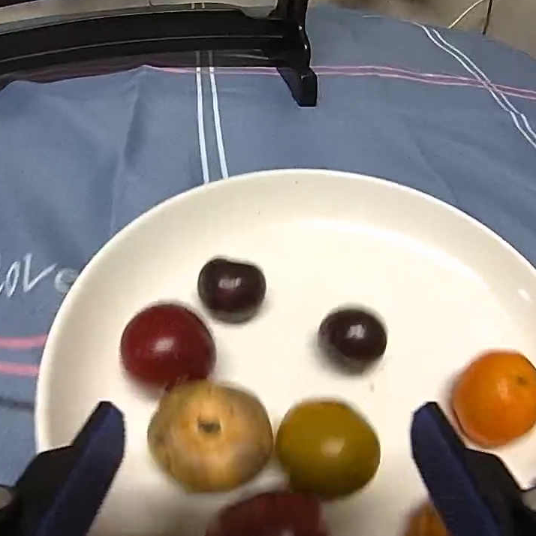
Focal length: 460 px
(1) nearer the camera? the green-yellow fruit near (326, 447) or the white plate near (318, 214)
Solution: The green-yellow fruit is in front.
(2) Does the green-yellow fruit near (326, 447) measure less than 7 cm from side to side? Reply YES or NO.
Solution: YES
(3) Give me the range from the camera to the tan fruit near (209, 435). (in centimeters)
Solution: It's about 15.4 cm away.
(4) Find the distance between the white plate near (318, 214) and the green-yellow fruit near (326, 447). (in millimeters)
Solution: Approximately 143 mm.
